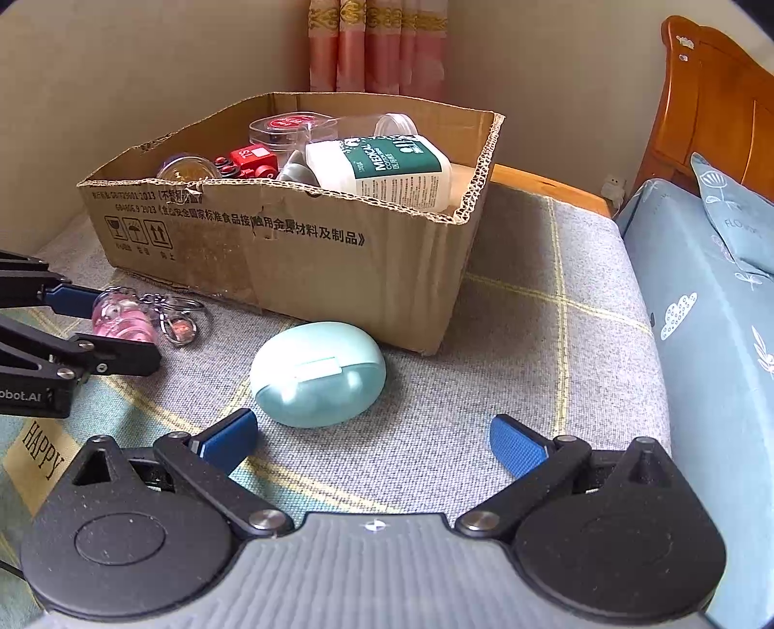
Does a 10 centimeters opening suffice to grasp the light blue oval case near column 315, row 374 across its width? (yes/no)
Yes.
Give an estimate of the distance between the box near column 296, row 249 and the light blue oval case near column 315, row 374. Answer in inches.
Approximately 2.1 inches.
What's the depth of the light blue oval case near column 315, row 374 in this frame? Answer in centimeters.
Roughly 14.4 centimeters from the viewpoint.
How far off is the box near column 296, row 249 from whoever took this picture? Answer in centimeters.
Looks like 14.9 centimeters.
